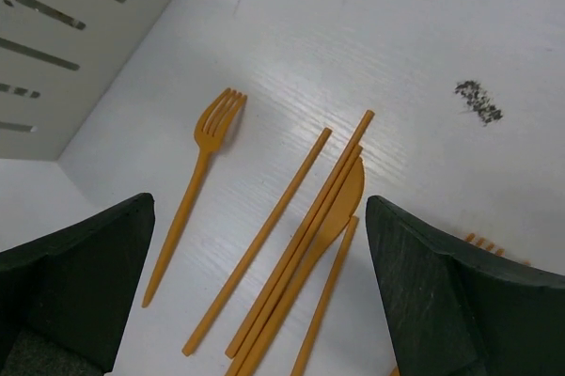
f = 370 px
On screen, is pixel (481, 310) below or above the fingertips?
below

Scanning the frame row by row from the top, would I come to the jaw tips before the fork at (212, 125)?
no

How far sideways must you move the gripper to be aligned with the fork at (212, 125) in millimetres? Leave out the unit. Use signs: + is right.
-36

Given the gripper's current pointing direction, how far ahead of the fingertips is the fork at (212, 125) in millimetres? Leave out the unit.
100

